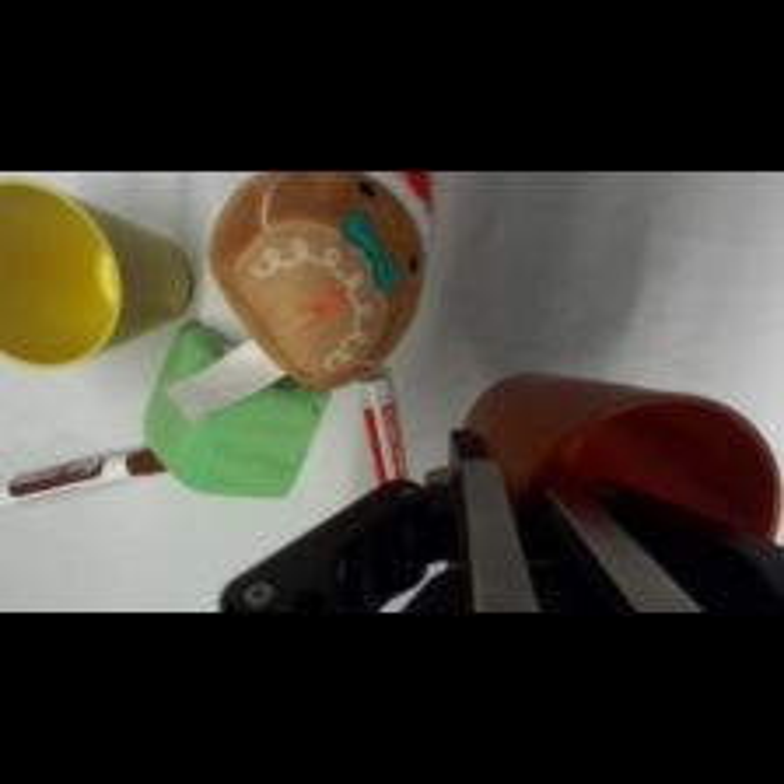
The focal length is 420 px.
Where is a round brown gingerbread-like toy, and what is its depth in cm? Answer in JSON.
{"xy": [323, 271], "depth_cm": 16.8}
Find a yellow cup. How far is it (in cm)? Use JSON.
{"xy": [78, 281], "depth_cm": 23.9}
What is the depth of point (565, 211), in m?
0.229
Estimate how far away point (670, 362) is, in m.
0.245
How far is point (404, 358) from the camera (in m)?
0.253
